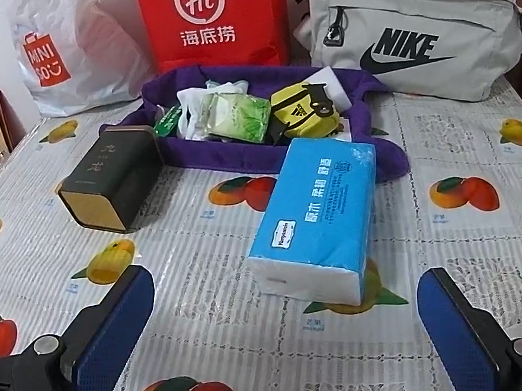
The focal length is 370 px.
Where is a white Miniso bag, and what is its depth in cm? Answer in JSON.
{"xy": [59, 29], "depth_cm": 46.7}
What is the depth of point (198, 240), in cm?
36.5
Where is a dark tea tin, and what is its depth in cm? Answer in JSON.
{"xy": [110, 180], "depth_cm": 35.3}
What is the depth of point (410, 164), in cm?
41.5
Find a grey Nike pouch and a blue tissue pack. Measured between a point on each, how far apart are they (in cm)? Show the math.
Grey Nike pouch: pixel (415, 41), depth ≈ 48.9 cm
Blue tissue pack: pixel (317, 211), depth ≈ 29.8 cm
Difference across the image ≈ 27.7 cm
Depth difference = 48.9 − 29.8 = 19.1 cm
Distance = √(difference across the image² + depth difference²) = √(27.7² + 19.1²) = 33.6 cm
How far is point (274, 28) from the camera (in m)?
0.546
